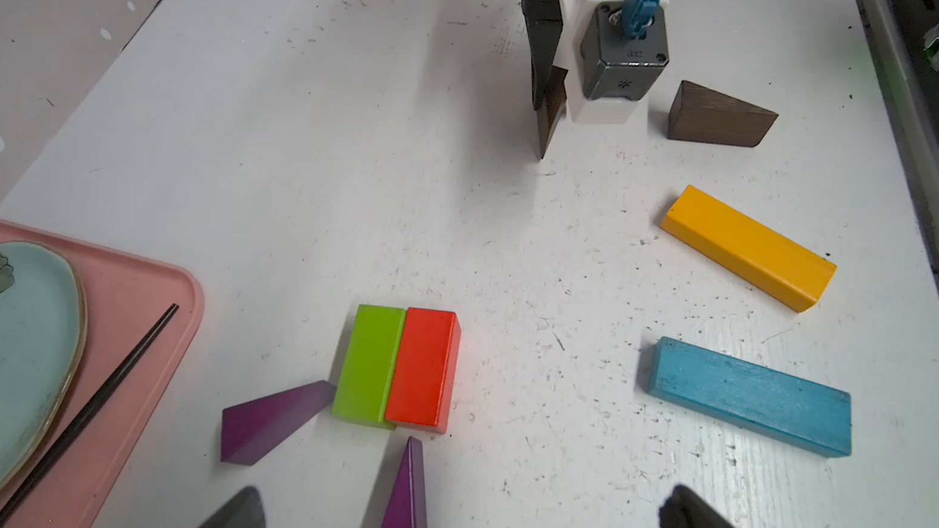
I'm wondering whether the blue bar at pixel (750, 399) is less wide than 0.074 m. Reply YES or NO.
YES

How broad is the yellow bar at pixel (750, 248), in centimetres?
3.2 cm or so.

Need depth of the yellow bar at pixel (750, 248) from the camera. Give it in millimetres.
It's 242 mm away.

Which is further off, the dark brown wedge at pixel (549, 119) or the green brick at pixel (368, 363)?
The dark brown wedge is further.

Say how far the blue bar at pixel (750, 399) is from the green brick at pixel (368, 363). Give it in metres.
~0.201 m

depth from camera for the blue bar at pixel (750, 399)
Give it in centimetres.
20.8 cm, roughly.

